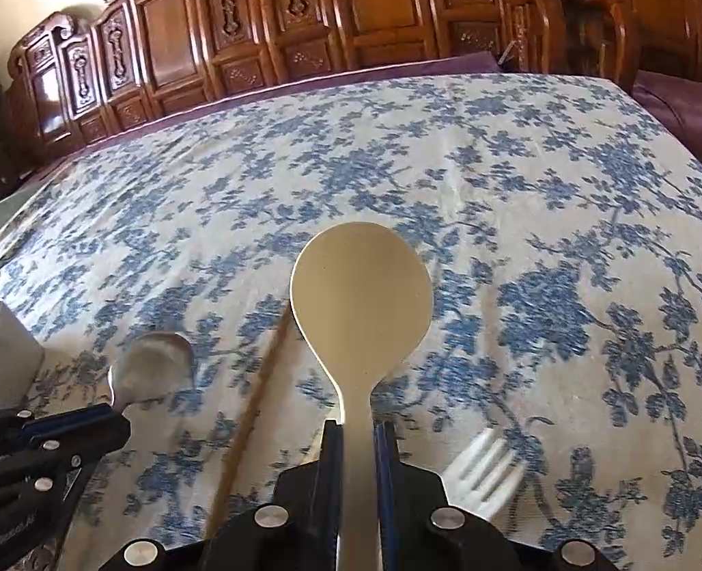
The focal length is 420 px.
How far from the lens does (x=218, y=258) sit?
0.288 m

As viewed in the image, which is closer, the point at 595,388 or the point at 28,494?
the point at 28,494

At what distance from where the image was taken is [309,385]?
0.190 metres

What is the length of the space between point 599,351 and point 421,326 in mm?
91

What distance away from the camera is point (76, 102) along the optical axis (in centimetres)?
133.0

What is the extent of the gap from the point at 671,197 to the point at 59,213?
2.293 ft

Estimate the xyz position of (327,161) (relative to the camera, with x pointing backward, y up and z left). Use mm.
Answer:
(-369, 112, 21)

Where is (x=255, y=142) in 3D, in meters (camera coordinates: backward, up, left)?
(-0.454, 0.165, 0.108)

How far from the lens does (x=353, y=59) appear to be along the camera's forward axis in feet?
3.577

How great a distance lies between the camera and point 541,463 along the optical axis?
13.8 centimetres

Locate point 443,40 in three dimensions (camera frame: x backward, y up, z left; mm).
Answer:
(-1006, 685, -248)

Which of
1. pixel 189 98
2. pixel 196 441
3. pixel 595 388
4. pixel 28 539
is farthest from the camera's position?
pixel 189 98

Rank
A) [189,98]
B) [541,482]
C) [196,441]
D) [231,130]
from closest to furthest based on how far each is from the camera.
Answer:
1. [541,482]
2. [196,441]
3. [231,130]
4. [189,98]

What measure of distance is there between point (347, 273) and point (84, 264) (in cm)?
31.6

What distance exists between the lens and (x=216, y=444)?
0.575ft

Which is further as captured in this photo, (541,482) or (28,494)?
(541,482)

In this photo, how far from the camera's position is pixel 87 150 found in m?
1.327

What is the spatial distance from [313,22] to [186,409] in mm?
1201

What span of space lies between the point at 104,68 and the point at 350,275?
5.428ft

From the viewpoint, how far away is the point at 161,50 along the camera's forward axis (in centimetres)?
117.6

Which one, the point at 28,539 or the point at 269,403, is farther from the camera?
the point at 269,403

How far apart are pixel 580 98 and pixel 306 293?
1.466 feet

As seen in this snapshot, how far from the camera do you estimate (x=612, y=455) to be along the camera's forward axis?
13.2 cm
